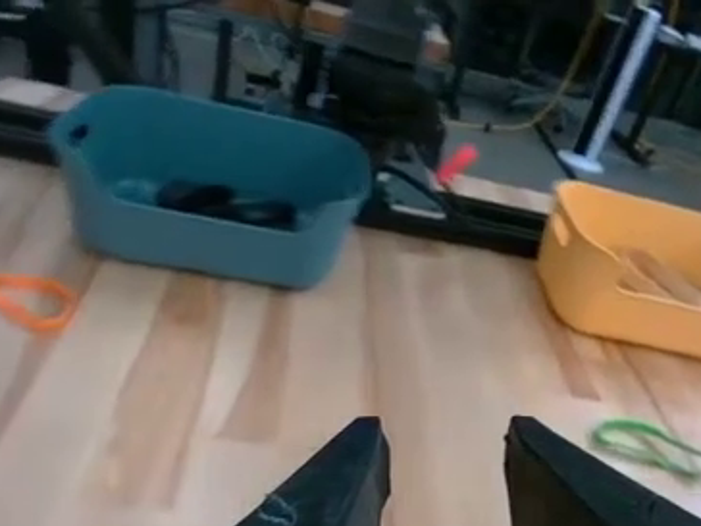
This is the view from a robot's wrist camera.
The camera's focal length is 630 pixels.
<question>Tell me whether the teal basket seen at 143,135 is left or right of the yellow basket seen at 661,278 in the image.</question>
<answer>Left.</answer>
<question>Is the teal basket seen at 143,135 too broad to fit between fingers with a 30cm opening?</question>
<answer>No.</answer>
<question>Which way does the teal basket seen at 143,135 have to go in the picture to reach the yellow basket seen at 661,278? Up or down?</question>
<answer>Down.</answer>
